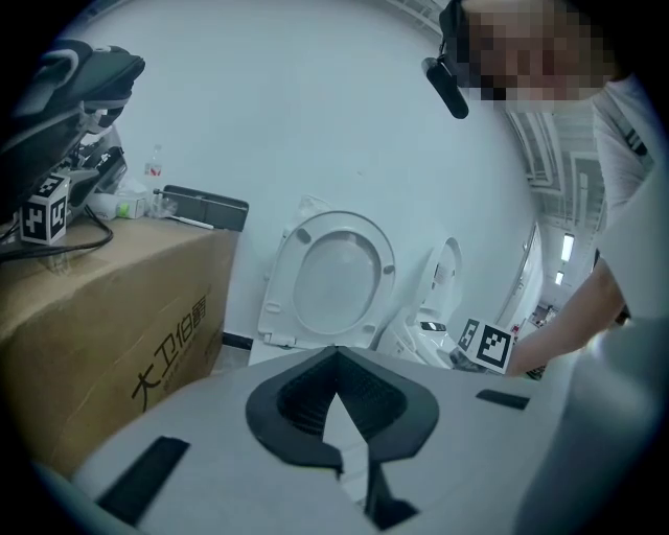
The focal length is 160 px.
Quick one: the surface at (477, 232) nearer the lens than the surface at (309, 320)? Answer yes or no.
no
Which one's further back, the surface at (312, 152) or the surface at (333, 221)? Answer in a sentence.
Between the surface at (312, 152) and the surface at (333, 221), the greater distance from the camera belongs to the surface at (312, 152).
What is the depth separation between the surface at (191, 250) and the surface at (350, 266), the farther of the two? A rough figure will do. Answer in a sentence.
In this image, the surface at (350, 266) is behind the surface at (191, 250) by roughly 18 cm.
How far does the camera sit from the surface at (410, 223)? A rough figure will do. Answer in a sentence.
Seen from the camera, the surface at (410, 223) lies at a depth of 78 cm.
